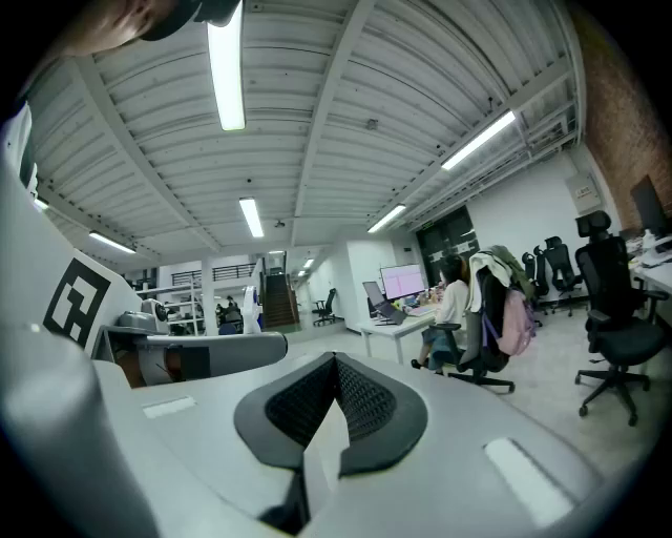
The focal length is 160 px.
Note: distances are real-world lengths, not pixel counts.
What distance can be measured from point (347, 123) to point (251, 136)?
1.014 meters

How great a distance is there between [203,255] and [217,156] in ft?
8.547

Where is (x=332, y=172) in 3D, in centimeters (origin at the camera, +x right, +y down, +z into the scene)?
(-6.2, -138.2, 204.8)

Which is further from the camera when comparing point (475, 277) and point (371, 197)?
point (371, 197)

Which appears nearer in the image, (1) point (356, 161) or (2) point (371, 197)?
(1) point (356, 161)

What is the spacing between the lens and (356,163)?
6.339 ft

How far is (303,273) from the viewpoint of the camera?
391.9 cm

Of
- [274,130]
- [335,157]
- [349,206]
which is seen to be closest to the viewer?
[274,130]

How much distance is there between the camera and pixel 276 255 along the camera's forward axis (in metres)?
3.672

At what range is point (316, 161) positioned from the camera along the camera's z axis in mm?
1799

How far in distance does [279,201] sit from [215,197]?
3.213 feet

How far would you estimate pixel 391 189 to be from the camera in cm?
258.2

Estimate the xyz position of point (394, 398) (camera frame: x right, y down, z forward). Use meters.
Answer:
(0.031, 0.070, 0.069)

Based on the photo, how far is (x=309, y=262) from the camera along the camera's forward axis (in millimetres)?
3983

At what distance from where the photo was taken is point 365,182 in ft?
7.689

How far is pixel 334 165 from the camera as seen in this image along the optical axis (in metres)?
1.918

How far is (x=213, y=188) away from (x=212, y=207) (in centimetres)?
43.2

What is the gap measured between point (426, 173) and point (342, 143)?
1.457 m

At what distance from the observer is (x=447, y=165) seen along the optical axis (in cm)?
159.2

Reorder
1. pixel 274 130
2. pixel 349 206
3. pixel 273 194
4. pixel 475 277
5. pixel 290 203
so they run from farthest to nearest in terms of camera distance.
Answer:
pixel 349 206 → pixel 290 203 → pixel 273 194 → pixel 274 130 → pixel 475 277

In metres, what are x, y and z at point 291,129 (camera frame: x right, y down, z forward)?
(-0.470, -1.457, 1.298)

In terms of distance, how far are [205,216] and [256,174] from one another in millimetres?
1309

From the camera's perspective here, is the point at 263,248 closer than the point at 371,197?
No
